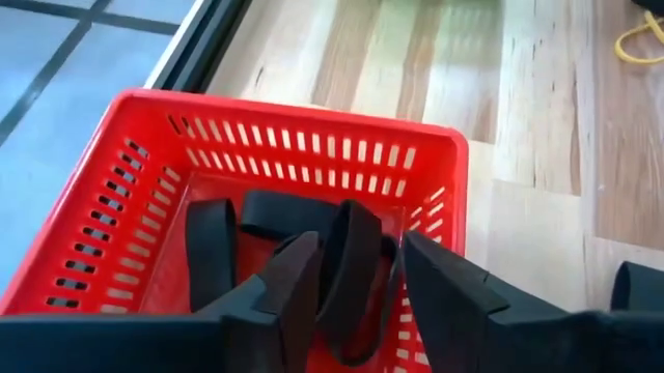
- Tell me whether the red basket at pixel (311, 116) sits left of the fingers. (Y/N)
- Y
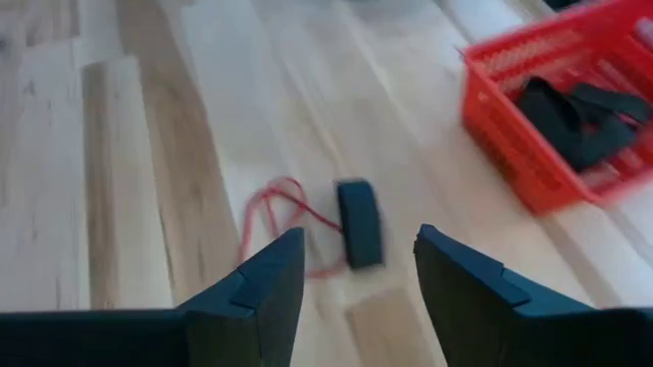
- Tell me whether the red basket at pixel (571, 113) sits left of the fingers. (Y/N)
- N
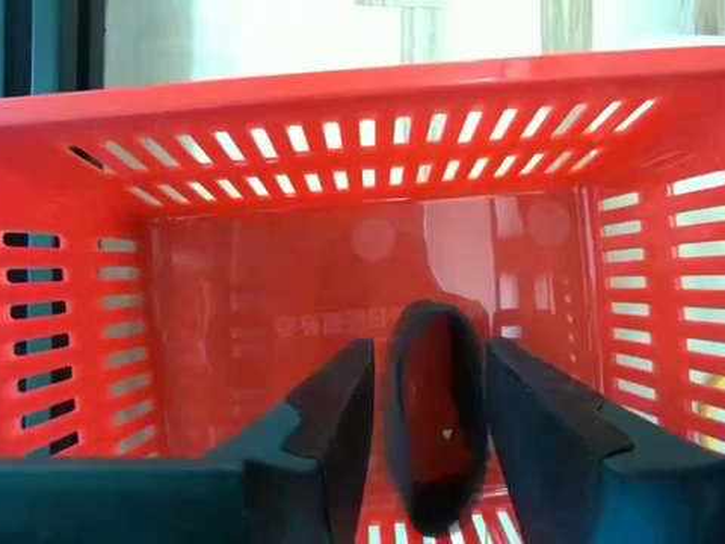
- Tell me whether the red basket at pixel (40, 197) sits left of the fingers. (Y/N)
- Y
